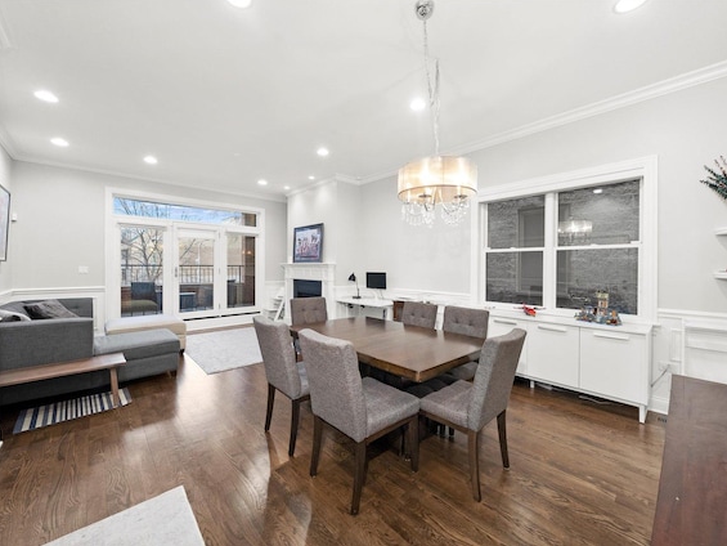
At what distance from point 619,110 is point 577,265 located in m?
1.55

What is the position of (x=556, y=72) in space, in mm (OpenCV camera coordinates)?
(1601, -1656, 2614)

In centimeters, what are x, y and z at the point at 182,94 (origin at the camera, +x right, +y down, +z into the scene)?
(-171, -168, 304)

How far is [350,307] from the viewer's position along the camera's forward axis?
592 cm

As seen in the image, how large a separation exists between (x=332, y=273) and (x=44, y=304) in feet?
12.5

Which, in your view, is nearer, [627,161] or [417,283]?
[627,161]

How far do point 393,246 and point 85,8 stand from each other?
4.20 m

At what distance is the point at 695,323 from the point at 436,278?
2681mm

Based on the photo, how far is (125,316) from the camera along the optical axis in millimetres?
5741

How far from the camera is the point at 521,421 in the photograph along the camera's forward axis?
2751mm

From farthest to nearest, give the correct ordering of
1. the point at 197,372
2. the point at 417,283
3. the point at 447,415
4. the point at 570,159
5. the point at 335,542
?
1. the point at 417,283
2. the point at 197,372
3. the point at 570,159
4. the point at 447,415
5. the point at 335,542

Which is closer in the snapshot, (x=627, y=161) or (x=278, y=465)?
(x=278, y=465)

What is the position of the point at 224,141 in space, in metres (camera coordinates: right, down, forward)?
(-1.79, -1.70, 4.15)

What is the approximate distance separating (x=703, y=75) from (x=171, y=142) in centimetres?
550

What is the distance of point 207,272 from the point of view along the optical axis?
22.0ft

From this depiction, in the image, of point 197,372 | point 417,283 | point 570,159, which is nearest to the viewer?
point 570,159

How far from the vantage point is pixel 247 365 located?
4270 mm

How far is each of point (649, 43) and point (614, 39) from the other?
29cm

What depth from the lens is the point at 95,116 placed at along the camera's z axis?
349cm

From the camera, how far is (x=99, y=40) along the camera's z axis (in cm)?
233

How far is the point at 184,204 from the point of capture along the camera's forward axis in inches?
243

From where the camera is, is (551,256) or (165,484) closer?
(165,484)

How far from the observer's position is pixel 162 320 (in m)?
4.73
